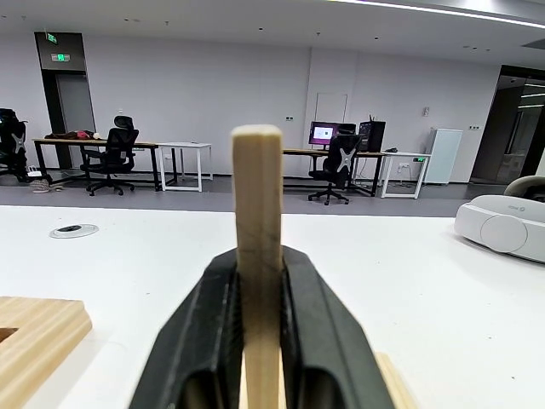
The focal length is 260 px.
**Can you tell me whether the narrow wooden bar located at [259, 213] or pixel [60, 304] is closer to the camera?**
The narrow wooden bar located at [259, 213]

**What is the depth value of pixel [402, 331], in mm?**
227 millimetres

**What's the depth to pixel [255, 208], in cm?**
7 centimetres

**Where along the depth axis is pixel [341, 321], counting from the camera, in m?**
0.06 metres

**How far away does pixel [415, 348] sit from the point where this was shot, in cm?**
21 centimetres

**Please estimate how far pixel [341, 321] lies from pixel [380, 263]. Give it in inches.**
13 inches

